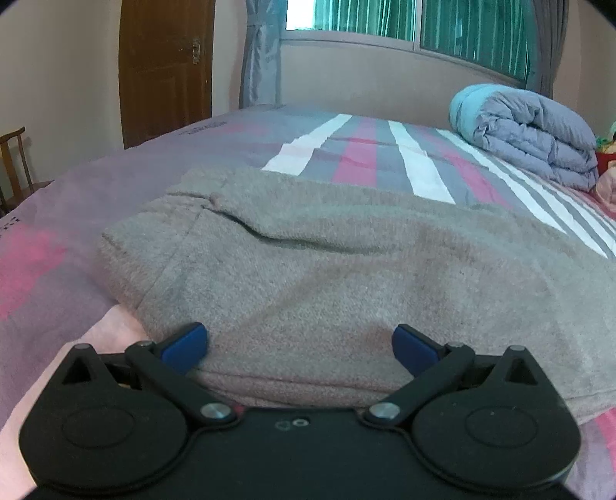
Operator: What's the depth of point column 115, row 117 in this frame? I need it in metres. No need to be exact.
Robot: 1.63 metres
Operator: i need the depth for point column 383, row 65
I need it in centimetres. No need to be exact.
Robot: 128 centimetres
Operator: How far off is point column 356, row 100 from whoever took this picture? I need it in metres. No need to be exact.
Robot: 1.41 metres
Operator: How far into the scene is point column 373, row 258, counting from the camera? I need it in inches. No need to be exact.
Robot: 7 inches
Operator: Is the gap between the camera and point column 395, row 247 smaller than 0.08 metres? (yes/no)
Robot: No
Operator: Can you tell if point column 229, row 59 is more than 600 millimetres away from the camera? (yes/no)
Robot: Yes
